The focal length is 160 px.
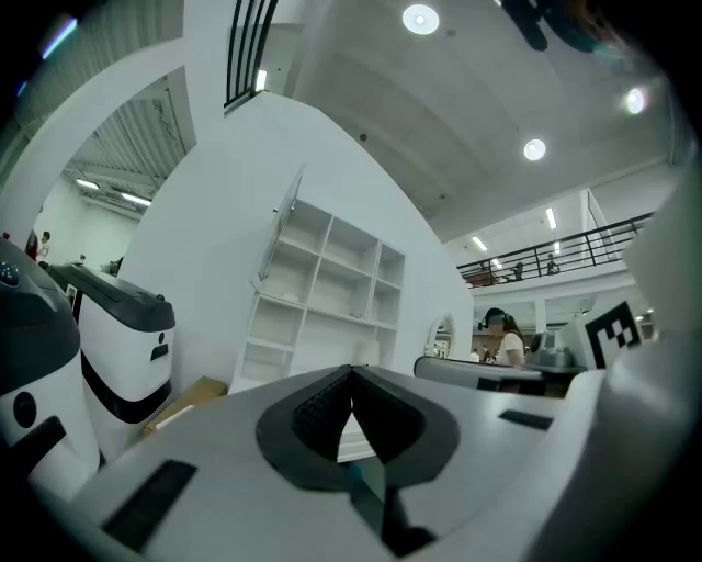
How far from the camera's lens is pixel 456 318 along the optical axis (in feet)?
6.660

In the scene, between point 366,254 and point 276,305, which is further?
point 366,254

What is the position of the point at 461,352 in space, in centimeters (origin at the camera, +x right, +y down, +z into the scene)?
(155.4, 100.5, 197.4)

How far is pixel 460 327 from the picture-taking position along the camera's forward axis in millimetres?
2043

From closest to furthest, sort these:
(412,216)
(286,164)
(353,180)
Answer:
1. (286,164)
2. (353,180)
3. (412,216)

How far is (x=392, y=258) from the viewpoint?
1444 millimetres

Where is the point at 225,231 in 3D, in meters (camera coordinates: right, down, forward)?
(-0.891, -0.360, 0.989)

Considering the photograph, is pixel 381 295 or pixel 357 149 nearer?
pixel 381 295

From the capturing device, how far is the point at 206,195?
0.948 m

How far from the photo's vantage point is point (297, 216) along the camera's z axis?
1.182m

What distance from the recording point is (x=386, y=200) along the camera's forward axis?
5.810 ft

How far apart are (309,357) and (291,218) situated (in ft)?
3.458

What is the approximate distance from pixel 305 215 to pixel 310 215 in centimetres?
4.4

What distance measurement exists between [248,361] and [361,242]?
3.989 feet

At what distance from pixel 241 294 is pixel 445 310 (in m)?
2.170

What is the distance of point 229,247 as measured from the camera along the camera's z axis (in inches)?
39.04

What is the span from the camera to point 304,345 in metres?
1.123
